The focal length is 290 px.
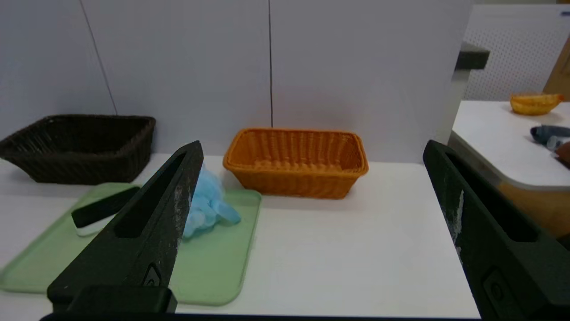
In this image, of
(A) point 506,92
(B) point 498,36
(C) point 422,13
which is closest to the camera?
(C) point 422,13

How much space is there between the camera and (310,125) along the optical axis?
722 mm

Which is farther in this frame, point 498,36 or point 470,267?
point 498,36

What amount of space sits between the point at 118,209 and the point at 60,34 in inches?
17.17

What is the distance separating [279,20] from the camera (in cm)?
59.5

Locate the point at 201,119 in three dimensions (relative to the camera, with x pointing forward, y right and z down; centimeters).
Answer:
(73.3, -21.9, -10.8)

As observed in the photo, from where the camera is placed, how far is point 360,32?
59.6 cm

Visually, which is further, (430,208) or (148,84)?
(148,84)

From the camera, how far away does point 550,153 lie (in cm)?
79.2

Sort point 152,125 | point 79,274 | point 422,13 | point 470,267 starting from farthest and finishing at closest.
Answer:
1. point 152,125
2. point 422,13
3. point 470,267
4. point 79,274

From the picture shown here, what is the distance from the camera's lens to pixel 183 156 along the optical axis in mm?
106

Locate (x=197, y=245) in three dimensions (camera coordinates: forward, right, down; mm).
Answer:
(497, -155, 144)

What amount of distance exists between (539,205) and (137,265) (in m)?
2.327

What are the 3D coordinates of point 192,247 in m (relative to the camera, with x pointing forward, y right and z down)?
(0.493, -0.162, 0.146)

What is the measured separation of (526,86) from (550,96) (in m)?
0.389

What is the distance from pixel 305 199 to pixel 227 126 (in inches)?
11.25

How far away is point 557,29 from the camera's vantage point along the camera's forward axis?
119.7cm

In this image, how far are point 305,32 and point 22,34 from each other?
63.9 cm

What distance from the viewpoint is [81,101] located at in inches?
28.80

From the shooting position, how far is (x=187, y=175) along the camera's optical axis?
10.3cm

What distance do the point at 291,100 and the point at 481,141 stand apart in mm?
590

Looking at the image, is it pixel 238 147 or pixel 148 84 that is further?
pixel 148 84

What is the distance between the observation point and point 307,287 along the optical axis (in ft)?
1.410
